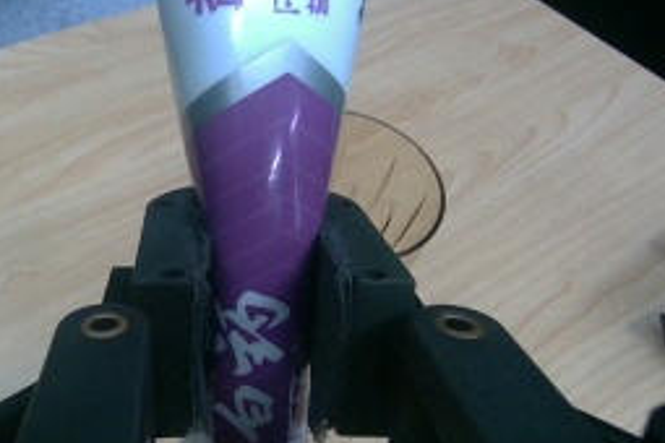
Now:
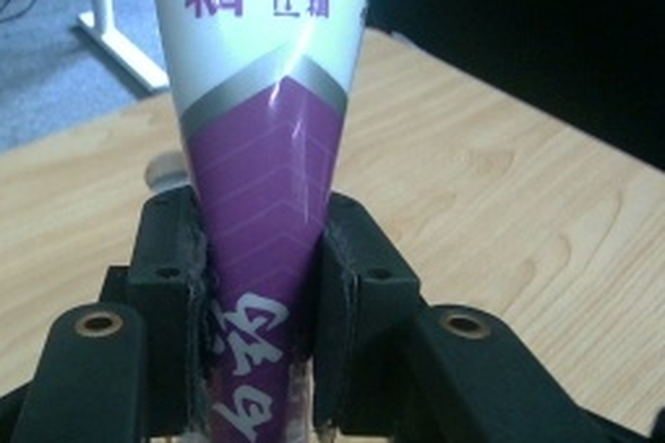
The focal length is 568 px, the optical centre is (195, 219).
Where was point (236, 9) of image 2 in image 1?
moved
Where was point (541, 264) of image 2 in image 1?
[541, 131]
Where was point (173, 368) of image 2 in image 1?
on the gripper
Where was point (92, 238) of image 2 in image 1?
hidden
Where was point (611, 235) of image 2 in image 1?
[600, 116]
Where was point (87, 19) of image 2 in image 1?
out of view
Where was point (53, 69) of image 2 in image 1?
out of view
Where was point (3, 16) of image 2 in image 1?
out of view
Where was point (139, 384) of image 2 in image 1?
on the gripper
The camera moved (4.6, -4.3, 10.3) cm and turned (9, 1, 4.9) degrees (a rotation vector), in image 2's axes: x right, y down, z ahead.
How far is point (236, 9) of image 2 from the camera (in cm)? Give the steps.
Match in image 1: it moved, so can't triangulate
Depth by eye ≈ 7.8 cm
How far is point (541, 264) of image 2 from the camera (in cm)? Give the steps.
Match in image 1: (541, 131)
Lens distortion: small
Without the rotation = (541, 131) rotated by (-9, -1, -4.9) degrees = (518, 193)
Parallax in y = 193 − 264 = -71 px
Pixels from centre = 193 − 219 = -26 px
Depth = (focal length × move down − pixels from centre × move ahead) / parallax = (568 × (-4.3) − (-26) × 10.3) / (-71) = (-2442.4 − (-267.8)) / (-71) = -2174.6 / (-71) = 30.6 cm
